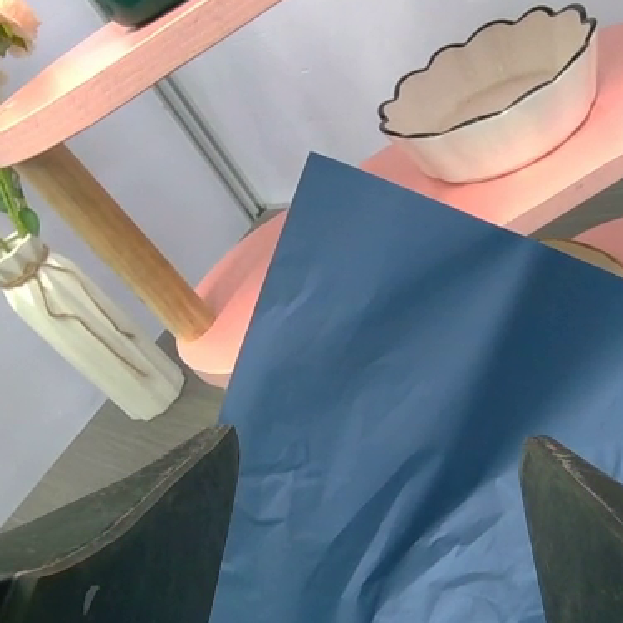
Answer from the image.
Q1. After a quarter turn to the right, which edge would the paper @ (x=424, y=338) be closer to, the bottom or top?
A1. bottom

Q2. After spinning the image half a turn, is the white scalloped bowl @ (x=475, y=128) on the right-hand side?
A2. no

